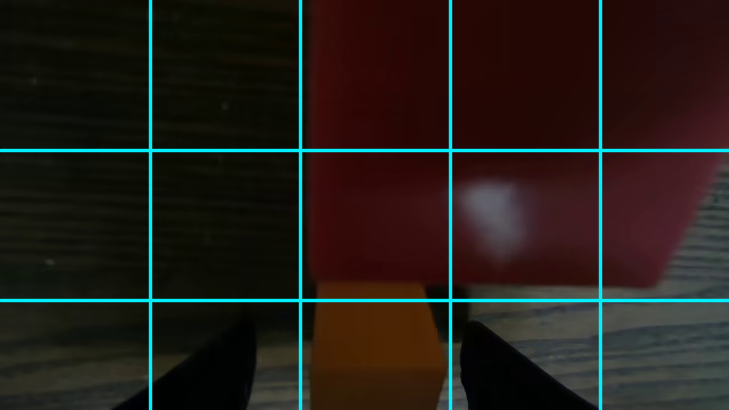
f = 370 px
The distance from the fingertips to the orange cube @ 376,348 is 2.9 cm.
